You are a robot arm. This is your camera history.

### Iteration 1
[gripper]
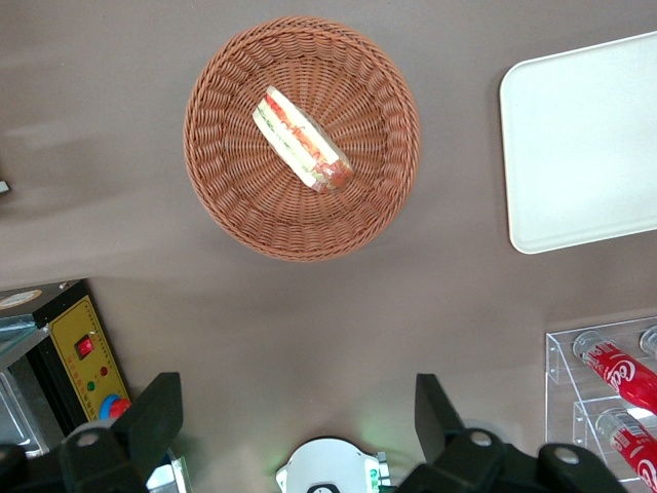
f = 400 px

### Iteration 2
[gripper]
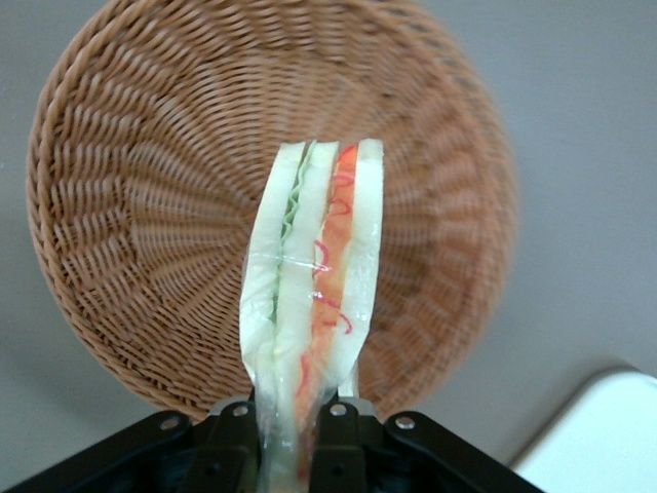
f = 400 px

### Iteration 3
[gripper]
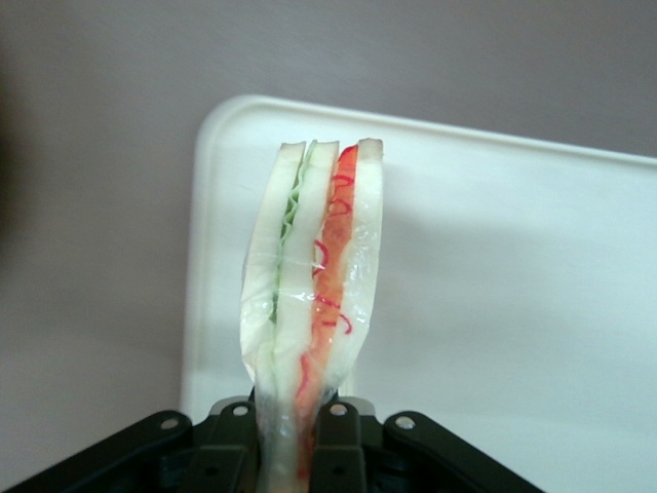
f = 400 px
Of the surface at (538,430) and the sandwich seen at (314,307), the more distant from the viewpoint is the surface at (538,430).
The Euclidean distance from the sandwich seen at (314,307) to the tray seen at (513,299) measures sixteen centimetres.
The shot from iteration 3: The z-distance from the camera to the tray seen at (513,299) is twenty-five centimetres.
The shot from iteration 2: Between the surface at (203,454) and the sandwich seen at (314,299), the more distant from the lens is the sandwich seen at (314,299).
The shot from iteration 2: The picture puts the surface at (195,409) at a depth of twenty-seven centimetres.
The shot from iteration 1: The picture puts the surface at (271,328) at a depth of sixty-four centimetres.
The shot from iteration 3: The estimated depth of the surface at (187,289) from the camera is twenty-six centimetres.
